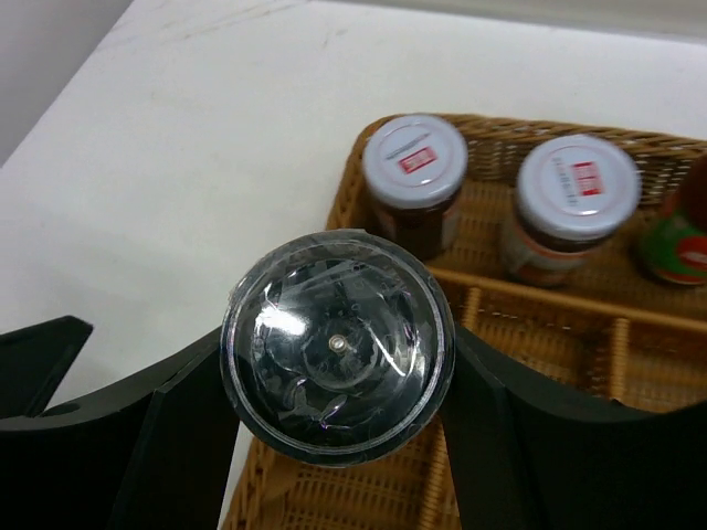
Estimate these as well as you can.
The distance from the camera to the shaker at pixel [334, 346] is 10.8 cm.
The distance from the camera to the jar at pixel [414, 166] is 25.7 cm.
The distance from the camera to the spot at [172, 422] is 8.6 cm.
